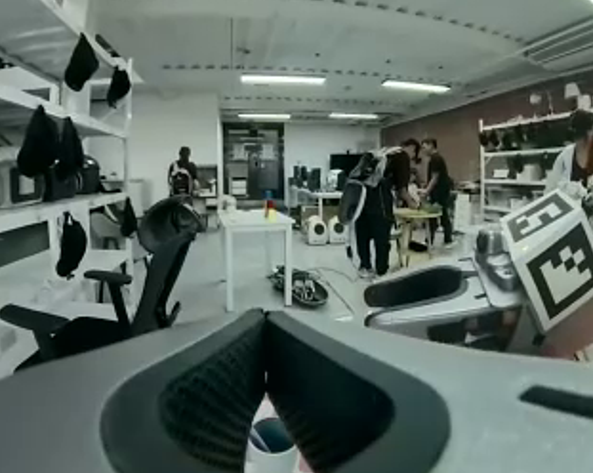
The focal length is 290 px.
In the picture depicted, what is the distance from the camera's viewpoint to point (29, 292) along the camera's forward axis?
956 mm

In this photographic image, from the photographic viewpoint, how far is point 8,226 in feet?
2.205

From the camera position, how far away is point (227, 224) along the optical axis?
2.214 meters

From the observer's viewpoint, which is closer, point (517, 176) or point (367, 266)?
point (367, 266)

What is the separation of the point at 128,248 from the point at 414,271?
200.3 centimetres

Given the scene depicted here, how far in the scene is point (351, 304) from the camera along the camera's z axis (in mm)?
2584

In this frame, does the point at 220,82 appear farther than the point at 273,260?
Yes

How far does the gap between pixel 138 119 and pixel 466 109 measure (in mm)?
5989

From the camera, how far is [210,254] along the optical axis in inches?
150.86

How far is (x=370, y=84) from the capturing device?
174.71 inches

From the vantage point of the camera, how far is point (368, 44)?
319.9 centimetres

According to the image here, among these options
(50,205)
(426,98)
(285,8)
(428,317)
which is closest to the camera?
(428,317)

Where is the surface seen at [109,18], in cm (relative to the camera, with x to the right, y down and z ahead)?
(-175.5, -201.5, 185.3)

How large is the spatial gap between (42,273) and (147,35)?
3010 mm

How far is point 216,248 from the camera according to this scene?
408.5 centimetres

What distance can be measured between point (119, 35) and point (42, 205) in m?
2.553

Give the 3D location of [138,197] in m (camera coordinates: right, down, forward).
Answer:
(-2.830, -0.621, 4.653)
